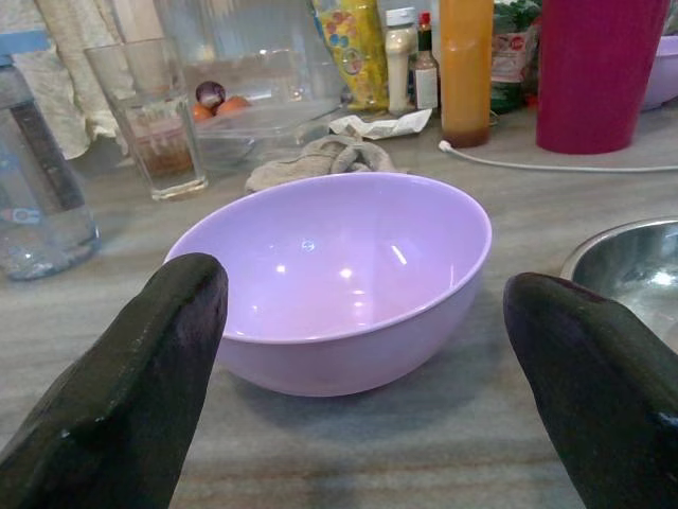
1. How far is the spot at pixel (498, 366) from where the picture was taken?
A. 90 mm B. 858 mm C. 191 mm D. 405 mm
C
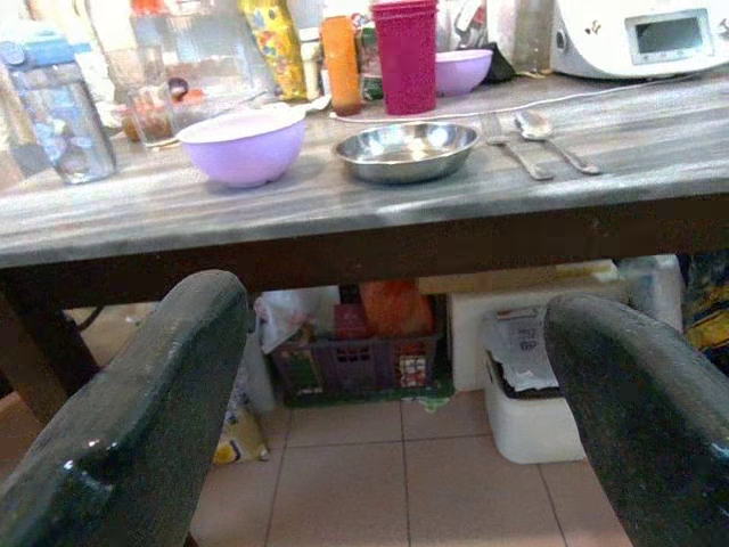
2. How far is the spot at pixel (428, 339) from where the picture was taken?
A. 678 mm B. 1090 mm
B
